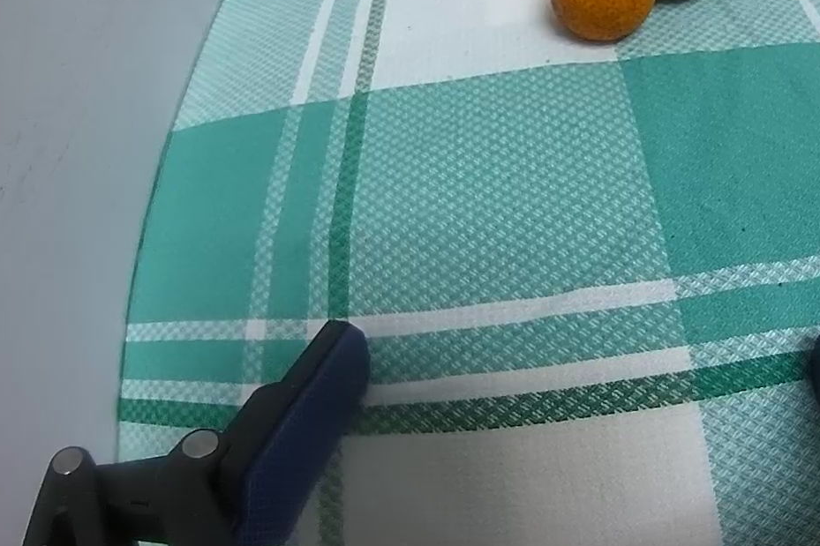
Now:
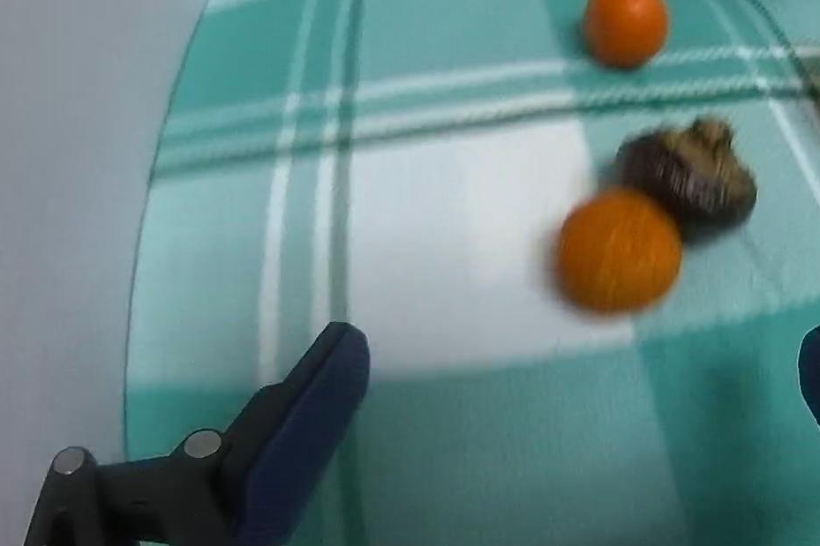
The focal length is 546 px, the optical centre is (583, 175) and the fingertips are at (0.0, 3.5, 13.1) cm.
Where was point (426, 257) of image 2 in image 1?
[447, 12]
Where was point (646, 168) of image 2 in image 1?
out of view
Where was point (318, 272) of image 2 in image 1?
[356, 31]
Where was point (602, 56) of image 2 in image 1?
out of view
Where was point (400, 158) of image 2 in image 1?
out of view
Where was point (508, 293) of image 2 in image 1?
[511, 29]
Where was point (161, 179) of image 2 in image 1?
out of view
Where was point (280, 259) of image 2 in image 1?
[326, 27]
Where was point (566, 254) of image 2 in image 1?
out of view
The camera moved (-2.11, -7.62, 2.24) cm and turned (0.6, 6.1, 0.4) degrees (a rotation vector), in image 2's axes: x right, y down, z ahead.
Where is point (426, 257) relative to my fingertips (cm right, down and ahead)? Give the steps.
In image 1: (447, 12)
Lens distortion: small
With the camera's turn undone = (447, 12) rotated by (-0.6, -6.1, -0.4) degrees = (383, 14)
Shift in y = 14 - 257 = -243 px
Pixels from centre = 14 - 175 = -161 px
Depth = (focal length * move down - pixels from centre * move ahead) / shift = (546 * (-7.62) - (-161) * 2.24) / (-243) = (-4160.52 - (-360.64)) / (-243) = -3799.88 / (-243) = 15.6 cm
Right of the camera ~ -4.7 cm
Down from the camera ~ 2.4 cm
From the fingertips = (right, down, depth) - fingertips = (-4.7, 2.4, 15.6) - (0.0, 3.5, 13.1) = (-4.7, -1.1, 2.5) cm
Is that point where the fingertips would close? no
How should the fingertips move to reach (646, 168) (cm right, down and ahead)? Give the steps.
In image 1: out of view, so can't triangulate
Depth ~ 13.7 cm
Right of the camera = (x - centre x) * depth / focal length = (646 - 583) * 13.7 / 546 = 1.6 cm
Down from the camera = (y - centre y) * depth / focal length = (168 - 175) * 13.7 / 546 = -0.2 cm
From the fingertips = (right, down, depth) - fingertips = (1.6, -0.2, 13.7) - (0.0, 3.5, 13.1) = (1.6, -3.7, 0.6) cm
Is that point where the fingertips would close? no
